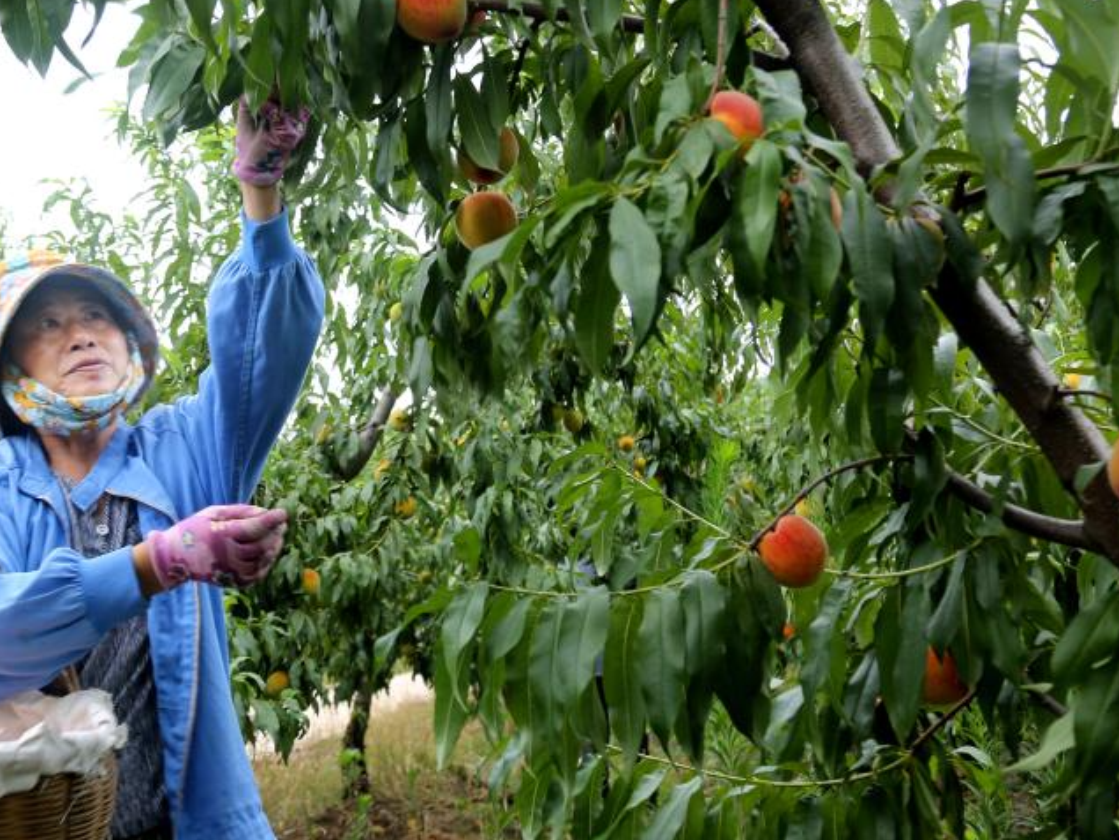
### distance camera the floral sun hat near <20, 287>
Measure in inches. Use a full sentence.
The range from the camera to the floral sun hat near <20, 287> is 112.8 in.

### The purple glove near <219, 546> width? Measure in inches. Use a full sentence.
The estimated width of the purple glove near <219, 546> is 4.1 in.

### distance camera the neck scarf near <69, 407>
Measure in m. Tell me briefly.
The neck scarf near <69, 407> sits 2.776 m from the camera.

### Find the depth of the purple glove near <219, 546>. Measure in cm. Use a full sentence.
The distance from the camera to the purple glove near <219, 546> is 240.4 cm.

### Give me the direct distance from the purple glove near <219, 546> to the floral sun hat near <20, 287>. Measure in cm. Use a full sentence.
Measured point to point, the purple glove near <219, 546> and the floral sun hat near <20, 287> are 68.3 cm apart.

